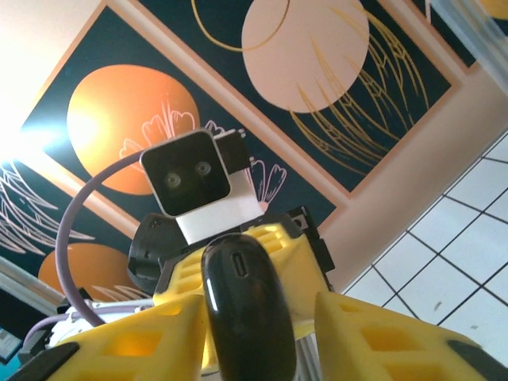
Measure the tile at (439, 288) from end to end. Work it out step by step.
Physical size ≈ 9.5 cm
Edges: (414, 312), (458, 271)
Size in pixels = √((458 − 414)² + (312 − 271)²) = 60 px
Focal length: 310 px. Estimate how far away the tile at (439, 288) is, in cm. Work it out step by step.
Depth = focal length × physical size ÷ size in pixels = 310 × 9.5 ÷ 60 = 49.1 cm
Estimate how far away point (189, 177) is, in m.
0.17
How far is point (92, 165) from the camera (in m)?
0.65
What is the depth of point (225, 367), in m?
0.08
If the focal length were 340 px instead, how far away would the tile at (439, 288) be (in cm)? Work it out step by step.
Depth = focal length × physical size ÷ size in pixels = 340 × 9.5 ÷ 60 = 53.8 cm
